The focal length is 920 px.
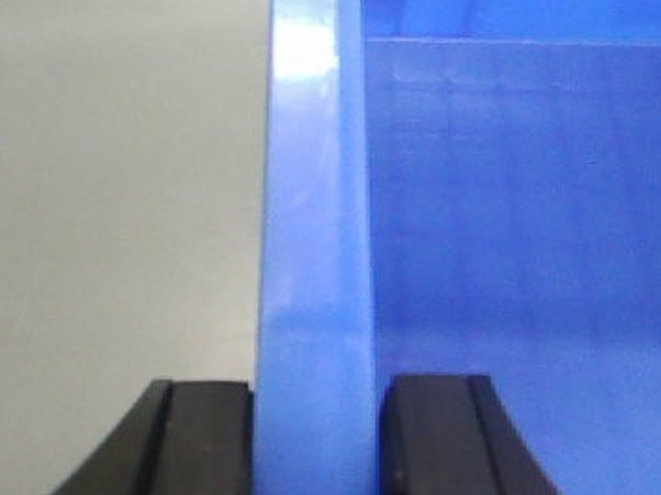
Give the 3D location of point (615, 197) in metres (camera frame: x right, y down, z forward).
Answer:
(0.098, -0.018, 0.321)

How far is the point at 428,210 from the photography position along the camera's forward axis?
1.093 ft

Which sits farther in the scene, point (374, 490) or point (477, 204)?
point (477, 204)

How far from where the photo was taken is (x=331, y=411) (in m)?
0.110

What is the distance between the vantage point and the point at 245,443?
10.1 centimetres

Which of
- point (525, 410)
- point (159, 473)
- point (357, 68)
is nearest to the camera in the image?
point (159, 473)

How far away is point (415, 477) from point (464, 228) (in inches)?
9.28

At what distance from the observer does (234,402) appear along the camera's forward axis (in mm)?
106

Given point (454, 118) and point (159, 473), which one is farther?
point (454, 118)

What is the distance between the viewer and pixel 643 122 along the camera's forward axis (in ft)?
1.073

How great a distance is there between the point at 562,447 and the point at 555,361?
26 mm

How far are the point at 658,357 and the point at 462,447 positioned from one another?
215 millimetres

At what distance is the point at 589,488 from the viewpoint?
11.70 inches

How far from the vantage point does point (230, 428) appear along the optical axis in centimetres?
10.2

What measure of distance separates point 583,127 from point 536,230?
0.141 feet

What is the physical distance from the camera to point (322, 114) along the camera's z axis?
121mm

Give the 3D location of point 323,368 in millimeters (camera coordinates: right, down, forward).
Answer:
(-1, 15, 114)

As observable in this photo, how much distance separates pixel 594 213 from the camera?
0.317 meters

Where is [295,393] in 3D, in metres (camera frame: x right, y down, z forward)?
(-0.004, 0.017, 0.112)

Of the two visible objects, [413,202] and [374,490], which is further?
[413,202]

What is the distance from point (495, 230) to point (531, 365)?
0.166 ft

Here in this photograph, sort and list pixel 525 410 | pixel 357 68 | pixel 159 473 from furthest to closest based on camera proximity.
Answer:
pixel 525 410, pixel 357 68, pixel 159 473

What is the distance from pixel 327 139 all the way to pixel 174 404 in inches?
1.51
